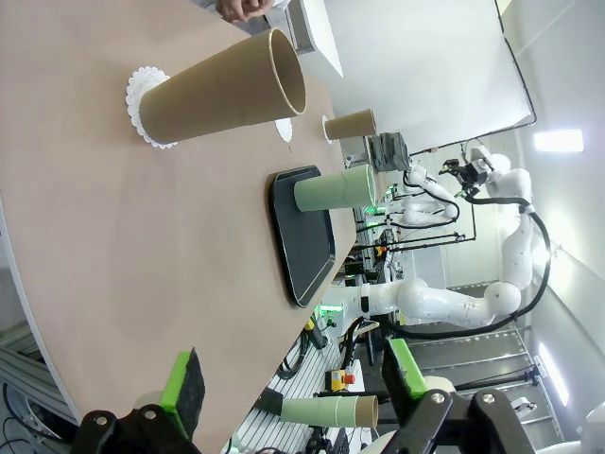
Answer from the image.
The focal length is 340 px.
The point at column 28, row 73 vs the point at column 233, row 119, which is nearer the lens? Answer in JSON.
Answer: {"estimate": "point at column 28, row 73"}
How far is the point at column 571, row 318 to the point at column 561, row 156? (Unit: centimeters) Answer in JSON.
Answer: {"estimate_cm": 161}
I want to know how far the point at column 571, row 318 is from the camera. (Unit: centimeters) Answer in JSON.
Answer: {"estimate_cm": 260}
